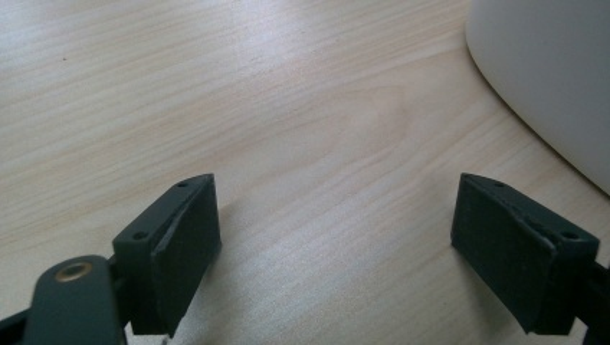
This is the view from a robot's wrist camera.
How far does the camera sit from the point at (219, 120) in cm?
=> 14.3 centimeters.
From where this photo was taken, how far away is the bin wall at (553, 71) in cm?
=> 13.4 centimeters.
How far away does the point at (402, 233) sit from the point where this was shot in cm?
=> 12.2 centimeters.
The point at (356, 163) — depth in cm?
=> 13.5 centimeters.
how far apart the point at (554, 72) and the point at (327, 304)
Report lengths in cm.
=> 13.7 centimeters.
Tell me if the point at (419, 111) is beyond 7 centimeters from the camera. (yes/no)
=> Yes.
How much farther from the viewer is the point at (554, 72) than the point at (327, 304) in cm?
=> 2.4 centimeters.
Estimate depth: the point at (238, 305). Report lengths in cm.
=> 10.9 centimeters.
